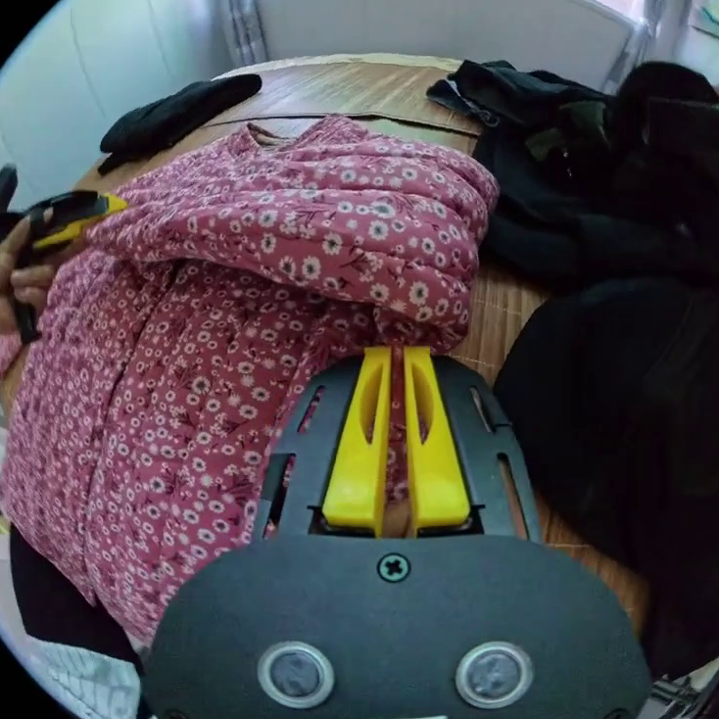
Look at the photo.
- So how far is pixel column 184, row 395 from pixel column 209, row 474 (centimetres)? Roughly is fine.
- 7cm
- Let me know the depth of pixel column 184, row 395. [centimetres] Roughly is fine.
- 20cm
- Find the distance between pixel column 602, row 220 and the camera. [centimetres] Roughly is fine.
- 17cm
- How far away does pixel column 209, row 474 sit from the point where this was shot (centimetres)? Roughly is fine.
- 18cm
